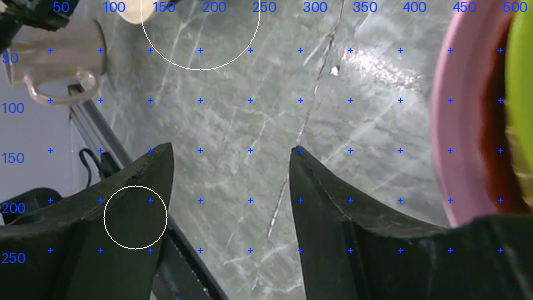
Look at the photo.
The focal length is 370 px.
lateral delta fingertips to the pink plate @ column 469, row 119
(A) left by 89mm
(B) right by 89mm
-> (B)
